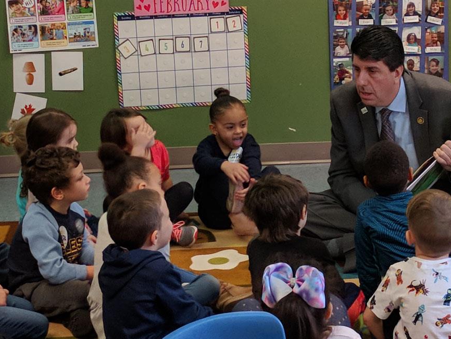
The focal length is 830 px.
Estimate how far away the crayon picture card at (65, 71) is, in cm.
445.7
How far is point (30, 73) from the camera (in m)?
4.461
